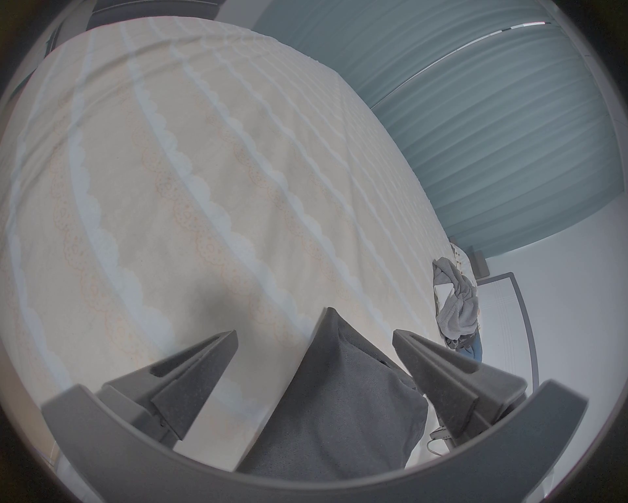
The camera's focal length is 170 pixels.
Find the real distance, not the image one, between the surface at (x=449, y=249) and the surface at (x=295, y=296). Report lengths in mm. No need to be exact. 1252 millimetres.
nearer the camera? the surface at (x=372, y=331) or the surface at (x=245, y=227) The surface at (x=245, y=227).
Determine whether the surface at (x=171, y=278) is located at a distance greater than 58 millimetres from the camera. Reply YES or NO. YES.
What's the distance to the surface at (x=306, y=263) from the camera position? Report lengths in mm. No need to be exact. 157 millimetres.
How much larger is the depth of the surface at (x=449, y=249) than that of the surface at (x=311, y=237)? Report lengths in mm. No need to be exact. 797 millimetres.
